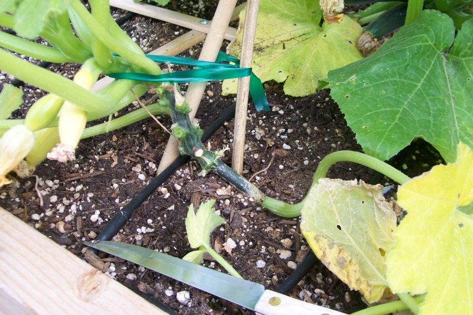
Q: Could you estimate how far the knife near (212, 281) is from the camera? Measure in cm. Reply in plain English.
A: The depth of the knife near (212, 281) is 55.5 centimetres.
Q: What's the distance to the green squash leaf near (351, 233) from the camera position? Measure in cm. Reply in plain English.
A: The green squash leaf near (351, 233) lies at roughly 57.8 centimetres from the camera.
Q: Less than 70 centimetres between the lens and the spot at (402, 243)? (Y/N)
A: Y
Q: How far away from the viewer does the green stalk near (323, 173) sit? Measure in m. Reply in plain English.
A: The z-distance from the camera to the green stalk near (323, 173) is 0.632 metres.
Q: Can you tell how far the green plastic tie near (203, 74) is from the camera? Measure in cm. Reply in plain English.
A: In this image, the depth of the green plastic tie near (203, 74) is roughly 61.9 centimetres.
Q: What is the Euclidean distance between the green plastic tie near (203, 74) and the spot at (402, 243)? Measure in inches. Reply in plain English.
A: The distance of the green plastic tie near (203, 74) from the spot at (402, 243) is about 10.6 inches.
